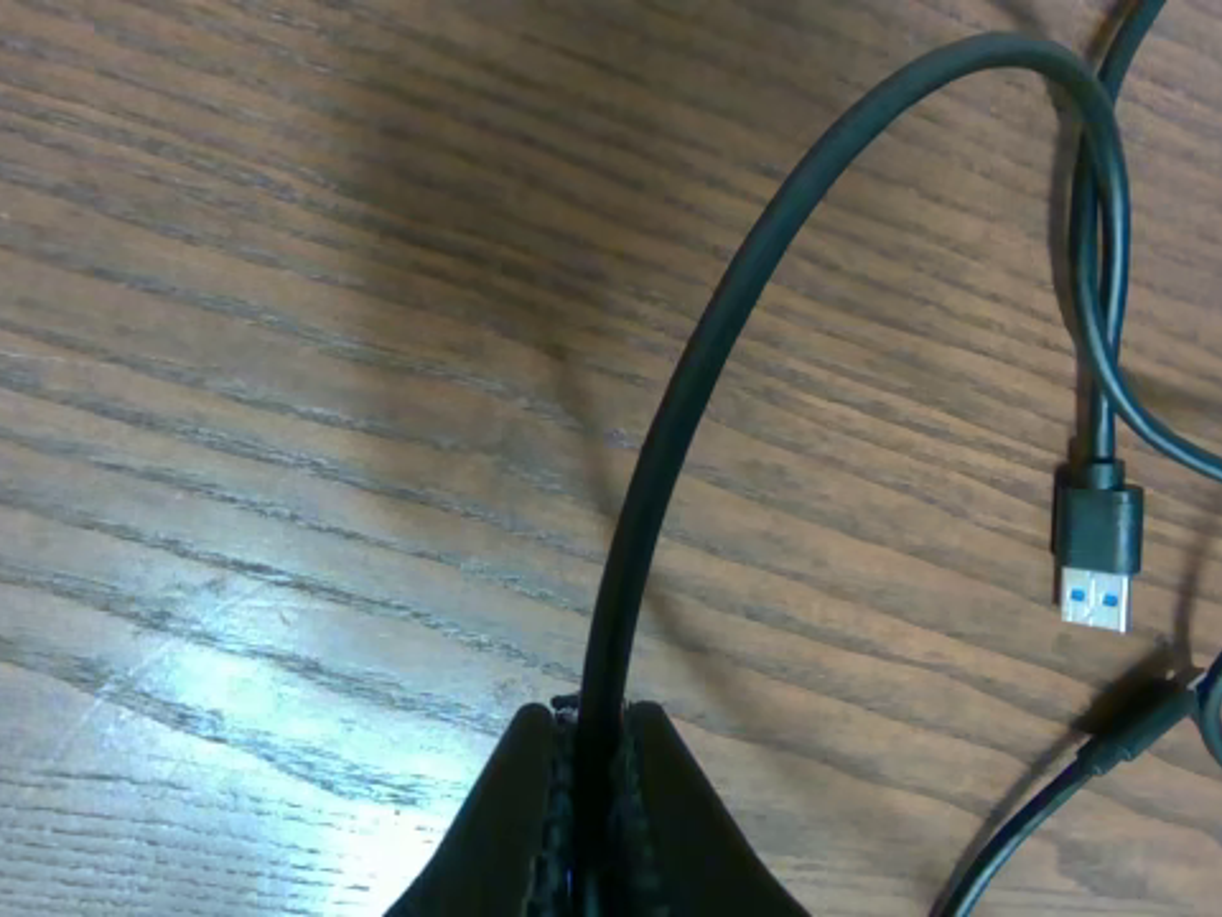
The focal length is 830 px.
- What is the true length of the USB plug at (1101, 500), not its size in pixels? Round it.
- 4 centimeters
- Estimate how far from the lens the USB plug at (1101, 500) is. Round it.
- 17 centimeters
